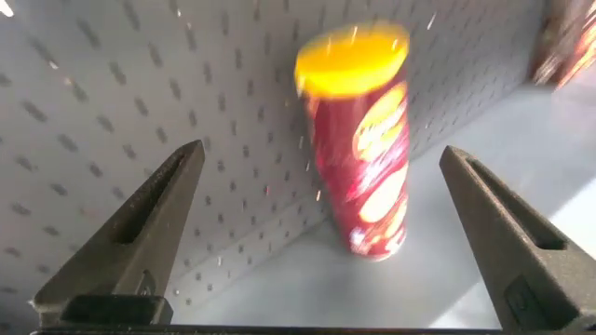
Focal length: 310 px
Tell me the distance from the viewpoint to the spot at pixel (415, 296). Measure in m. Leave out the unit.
0.285
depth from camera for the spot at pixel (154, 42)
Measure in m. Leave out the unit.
0.183
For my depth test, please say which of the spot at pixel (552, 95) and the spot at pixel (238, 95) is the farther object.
spot at pixel (552, 95)
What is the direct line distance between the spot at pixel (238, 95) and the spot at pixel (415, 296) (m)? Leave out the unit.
0.241
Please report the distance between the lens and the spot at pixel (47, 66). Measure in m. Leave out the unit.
0.163
